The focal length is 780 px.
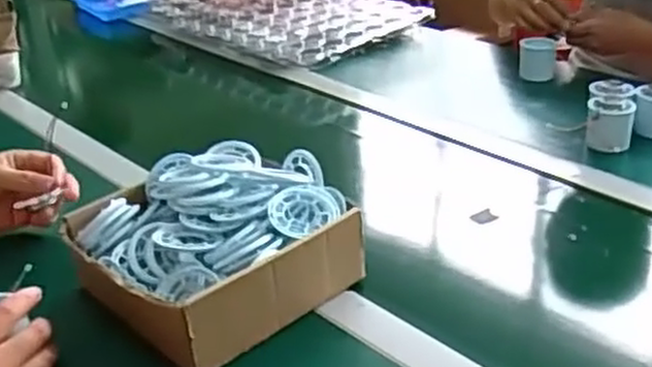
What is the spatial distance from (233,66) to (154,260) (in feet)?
2.561

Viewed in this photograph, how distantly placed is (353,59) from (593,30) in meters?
0.392

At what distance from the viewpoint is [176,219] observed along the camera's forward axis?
0.708 meters

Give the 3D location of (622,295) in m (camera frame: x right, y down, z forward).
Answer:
(0.534, 0.202, 1.359)

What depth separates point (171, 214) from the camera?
0.723 meters

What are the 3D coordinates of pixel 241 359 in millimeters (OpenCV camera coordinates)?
(-66, 140, 631)

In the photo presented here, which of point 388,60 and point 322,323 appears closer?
point 322,323

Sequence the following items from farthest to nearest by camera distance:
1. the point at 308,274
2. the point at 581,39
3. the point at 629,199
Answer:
the point at 581,39 > the point at 629,199 > the point at 308,274

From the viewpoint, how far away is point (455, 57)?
138.1 centimetres

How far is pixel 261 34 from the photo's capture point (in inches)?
50.94

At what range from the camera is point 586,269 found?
1.382 m

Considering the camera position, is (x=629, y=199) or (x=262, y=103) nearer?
(x=629, y=199)

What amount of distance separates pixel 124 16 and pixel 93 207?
97.4cm

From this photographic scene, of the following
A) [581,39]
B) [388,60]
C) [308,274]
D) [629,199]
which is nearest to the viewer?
[308,274]

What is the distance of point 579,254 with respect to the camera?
1.395m

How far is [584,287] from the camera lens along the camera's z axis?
1398 millimetres

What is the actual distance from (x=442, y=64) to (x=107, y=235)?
80.4 centimetres

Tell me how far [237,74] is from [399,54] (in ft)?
0.944

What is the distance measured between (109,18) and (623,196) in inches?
45.78

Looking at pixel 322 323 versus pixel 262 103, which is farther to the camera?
pixel 262 103

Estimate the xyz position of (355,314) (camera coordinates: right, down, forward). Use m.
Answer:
(0.026, 0.113, 0.672)

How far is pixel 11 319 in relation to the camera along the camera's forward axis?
0.607 meters

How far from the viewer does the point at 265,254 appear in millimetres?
626
